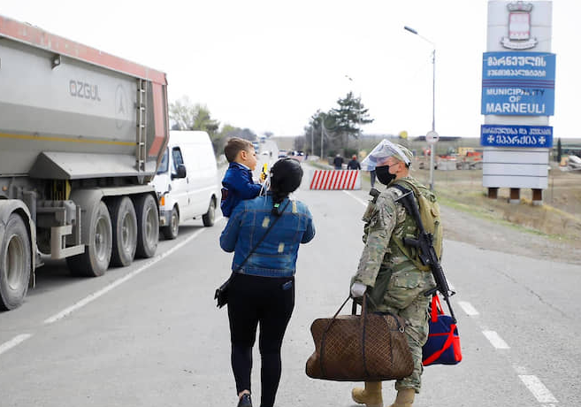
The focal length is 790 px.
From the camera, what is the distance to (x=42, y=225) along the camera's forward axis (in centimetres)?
1103

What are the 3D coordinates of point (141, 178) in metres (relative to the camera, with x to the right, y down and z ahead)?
(-2.82, -0.48, 14.89)

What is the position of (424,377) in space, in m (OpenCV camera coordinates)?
(1.08, 1.41, 6.42)

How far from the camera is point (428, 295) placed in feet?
17.3

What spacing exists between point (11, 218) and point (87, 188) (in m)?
3.14

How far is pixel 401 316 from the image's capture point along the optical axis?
17.2ft

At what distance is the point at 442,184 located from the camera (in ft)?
185

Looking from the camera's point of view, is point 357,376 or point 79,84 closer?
point 357,376

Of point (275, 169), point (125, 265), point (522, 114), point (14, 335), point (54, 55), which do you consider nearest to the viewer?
point (275, 169)

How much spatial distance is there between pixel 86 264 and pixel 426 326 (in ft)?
25.5

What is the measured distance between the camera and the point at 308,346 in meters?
7.38

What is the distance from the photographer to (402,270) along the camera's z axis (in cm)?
523

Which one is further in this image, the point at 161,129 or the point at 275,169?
the point at 161,129

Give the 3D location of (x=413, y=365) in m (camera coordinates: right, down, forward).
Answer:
(0.78, 1.02, 5.01)

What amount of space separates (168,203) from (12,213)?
798 centimetres

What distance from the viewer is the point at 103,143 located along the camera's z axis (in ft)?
42.1

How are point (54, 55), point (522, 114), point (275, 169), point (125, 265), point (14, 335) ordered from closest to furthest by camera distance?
1. point (275, 169)
2. point (14, 335)
3. point (54, 55)
4. point (125, 265)
5. point (522, 114)

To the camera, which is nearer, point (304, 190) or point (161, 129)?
point (161, 129)

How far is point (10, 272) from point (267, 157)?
170 inches

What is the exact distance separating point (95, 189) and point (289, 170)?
26.1ft

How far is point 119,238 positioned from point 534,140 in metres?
28.2

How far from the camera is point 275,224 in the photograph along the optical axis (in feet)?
16.0

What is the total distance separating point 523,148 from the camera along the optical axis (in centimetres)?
3733
